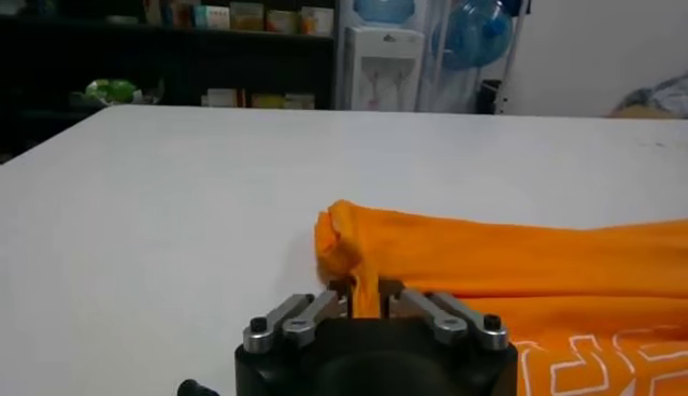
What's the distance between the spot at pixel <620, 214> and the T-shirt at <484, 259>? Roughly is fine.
187 millimeters

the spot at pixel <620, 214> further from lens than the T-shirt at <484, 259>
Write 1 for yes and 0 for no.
1

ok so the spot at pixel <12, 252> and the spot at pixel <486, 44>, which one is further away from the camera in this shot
the spot at pixel <486, 44>

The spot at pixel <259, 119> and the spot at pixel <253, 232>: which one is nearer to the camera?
the spot at pixel <253, 232>

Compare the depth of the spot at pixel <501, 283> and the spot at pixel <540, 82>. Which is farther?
the spot at pixel <540, 82>

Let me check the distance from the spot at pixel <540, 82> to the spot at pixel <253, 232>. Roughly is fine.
2221 millimeters

